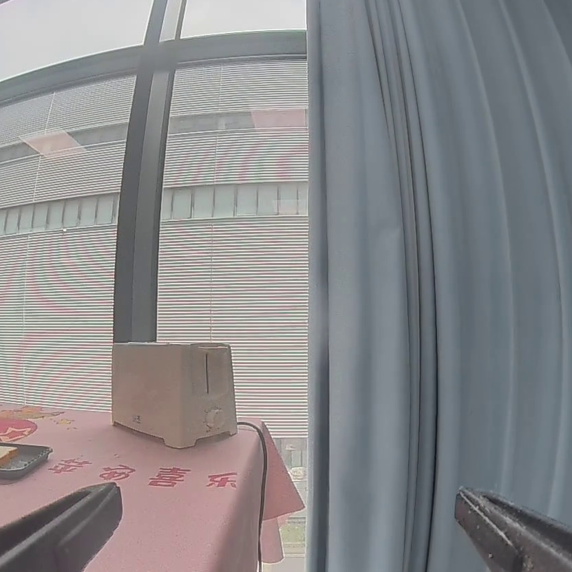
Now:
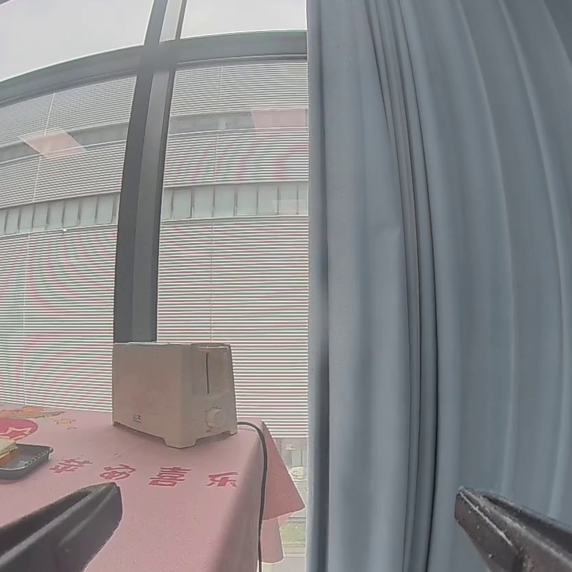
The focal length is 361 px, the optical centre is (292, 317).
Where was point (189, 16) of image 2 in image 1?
[189, 16]
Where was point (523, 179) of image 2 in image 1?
[523, 180]
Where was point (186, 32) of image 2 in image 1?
[186, 31]
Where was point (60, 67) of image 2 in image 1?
[60, 67]
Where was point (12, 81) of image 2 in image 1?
[12, 81]
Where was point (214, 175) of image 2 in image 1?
[215, 175]
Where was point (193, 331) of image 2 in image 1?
[193, 331]
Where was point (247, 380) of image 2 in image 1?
[247, 380]
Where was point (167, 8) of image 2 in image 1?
[167, 8]
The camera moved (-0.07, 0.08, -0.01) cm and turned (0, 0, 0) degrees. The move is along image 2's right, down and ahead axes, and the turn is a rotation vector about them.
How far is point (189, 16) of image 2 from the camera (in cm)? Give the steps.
Match in image 1: (189, 16)
Lens distortion: too large to triangulate
Estimated depth ≈ 118.2 cm
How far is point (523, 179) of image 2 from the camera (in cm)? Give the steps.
Match in image 1: (523, 180)
Lens distortion: too large to triangulate
Estimated depth ≈ 90.3 cm
